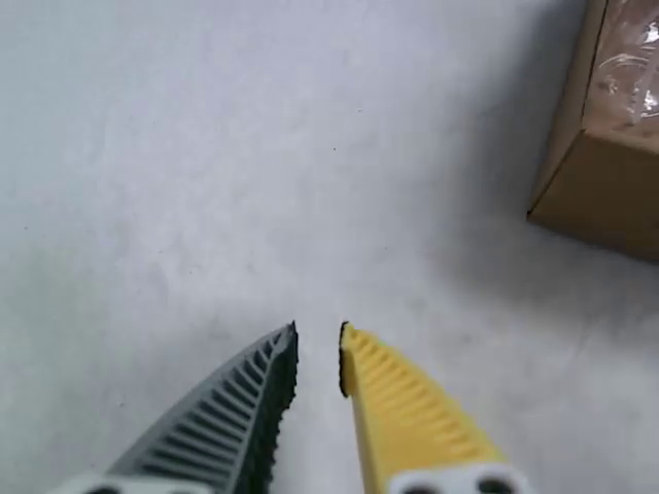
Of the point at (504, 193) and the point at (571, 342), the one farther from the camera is the point at (504, 193).
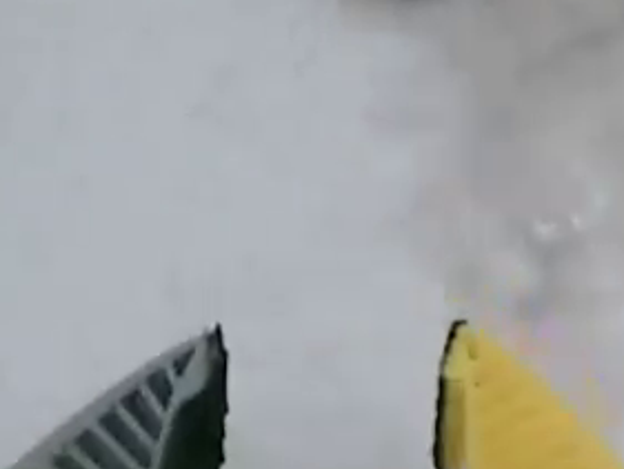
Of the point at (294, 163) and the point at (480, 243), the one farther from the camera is the point at (294, 163).
